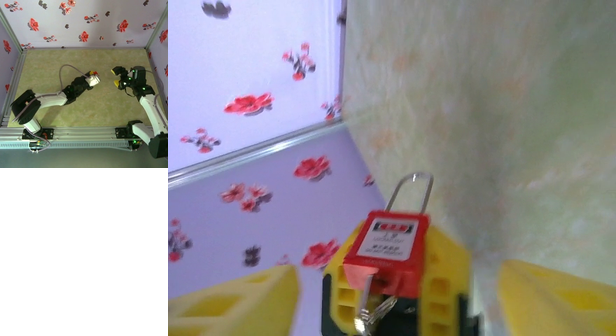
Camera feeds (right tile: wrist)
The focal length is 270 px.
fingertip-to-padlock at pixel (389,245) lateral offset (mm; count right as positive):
-4
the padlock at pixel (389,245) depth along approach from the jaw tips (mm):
43
